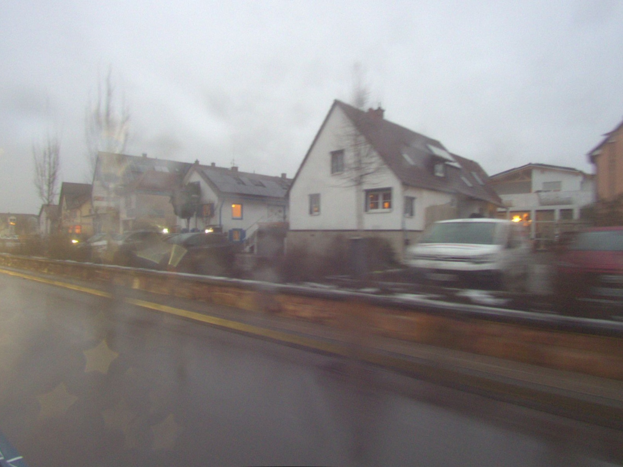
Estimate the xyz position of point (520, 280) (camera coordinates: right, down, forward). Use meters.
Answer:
(2.59, 0.57, 5.00)

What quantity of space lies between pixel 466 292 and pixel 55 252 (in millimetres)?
16214

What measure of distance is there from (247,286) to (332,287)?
1472mm

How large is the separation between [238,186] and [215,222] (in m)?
4.21

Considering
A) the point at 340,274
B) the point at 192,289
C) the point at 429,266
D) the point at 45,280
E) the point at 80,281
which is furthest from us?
the point at 45,280

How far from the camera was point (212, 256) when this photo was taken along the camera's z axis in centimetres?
902

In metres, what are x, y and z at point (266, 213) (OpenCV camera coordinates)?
(-4.36, -1.85, 37.65)

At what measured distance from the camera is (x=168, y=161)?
5955 centimetres

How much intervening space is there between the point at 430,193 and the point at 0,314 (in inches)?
815

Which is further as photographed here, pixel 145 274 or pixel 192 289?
pixel 145 274

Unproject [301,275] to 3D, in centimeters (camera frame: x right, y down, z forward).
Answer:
(-20, 76, 718)

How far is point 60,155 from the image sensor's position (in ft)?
54.6

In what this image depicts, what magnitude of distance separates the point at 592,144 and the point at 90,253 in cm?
2047

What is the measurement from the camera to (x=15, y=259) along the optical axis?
15876 mm

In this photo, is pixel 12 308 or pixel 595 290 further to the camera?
pixel 12 308

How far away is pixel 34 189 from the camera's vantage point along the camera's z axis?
16.1 m

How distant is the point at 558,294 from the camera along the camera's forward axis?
15.6ft

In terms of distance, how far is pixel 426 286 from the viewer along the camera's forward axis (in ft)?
22.4

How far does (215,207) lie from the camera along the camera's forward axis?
3337 cm

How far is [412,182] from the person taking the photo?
21088 mm

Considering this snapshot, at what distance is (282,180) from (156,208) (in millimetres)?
15355

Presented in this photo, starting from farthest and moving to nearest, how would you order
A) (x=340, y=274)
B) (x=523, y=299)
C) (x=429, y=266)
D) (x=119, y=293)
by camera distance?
(x=119, y=293), (x=429, y=266), (x=340, y=274), (x=523, y=299)

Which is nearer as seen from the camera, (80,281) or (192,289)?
(192,289)
